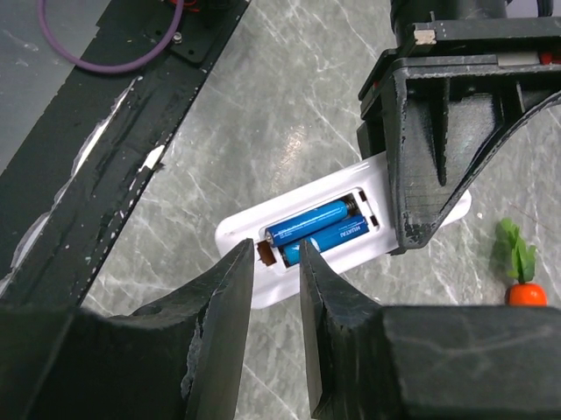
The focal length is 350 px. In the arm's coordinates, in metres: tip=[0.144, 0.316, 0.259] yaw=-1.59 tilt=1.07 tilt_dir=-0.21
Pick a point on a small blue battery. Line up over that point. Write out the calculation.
Small blue battery: at (289, 231)
Spot straight below the gripper: (264, 252)
Error right in the picture ≈ 0.011 m
Error up in the picture ≈ 0.009 m
Picture right, in the arm's axes = (cos(yaw), sin(yaw)) = (cos(-1.59), sin(-1.59)) = (-0.019, -1.000)
Picture up, in the arm's axes = (-sin(yaw), cos(yaw)) = (1.000, -0.019)
Move = error right × picture right + error up × picture up = 0.011 × (-0.019, -1.000) + 0.009 × (1.000, -0.019) = (0.009, -0.011) m
Goal = tip + move = (0.144, 0.316) + (0.009, -0.011) = (0.153, 0.305) m
Length of the move = √(0.009² + (-0.011)²) = 0.014 m
Lined up before moving (within 0.02 m)? 0.014 < 0.02, so yes
